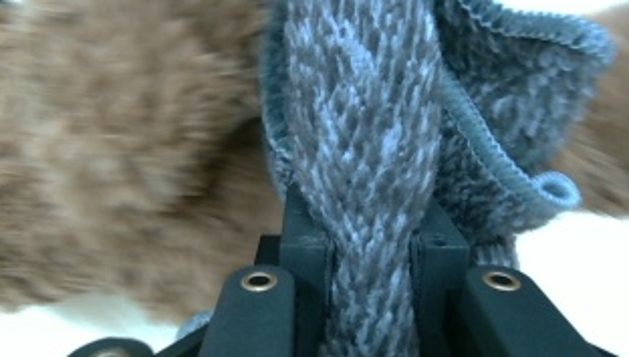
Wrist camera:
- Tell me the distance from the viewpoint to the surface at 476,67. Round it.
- 9 centimeters
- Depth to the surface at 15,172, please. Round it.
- 14 centimeters
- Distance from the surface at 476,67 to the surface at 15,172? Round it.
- 14 centimeters
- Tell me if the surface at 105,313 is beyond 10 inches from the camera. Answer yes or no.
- no
